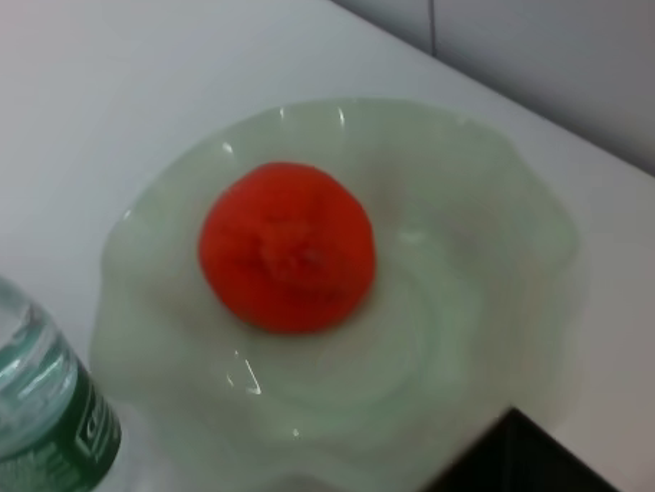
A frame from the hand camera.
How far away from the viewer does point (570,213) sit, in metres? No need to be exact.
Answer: It's about 0.46 m away.
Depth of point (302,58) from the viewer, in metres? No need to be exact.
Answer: Looks like 0.56 m.
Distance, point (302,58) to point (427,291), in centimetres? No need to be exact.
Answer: Estimated: 20 cm.
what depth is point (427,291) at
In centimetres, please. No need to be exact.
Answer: Approximately 43 cm.
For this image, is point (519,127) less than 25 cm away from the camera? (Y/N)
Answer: N
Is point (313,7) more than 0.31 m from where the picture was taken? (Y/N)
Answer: Y
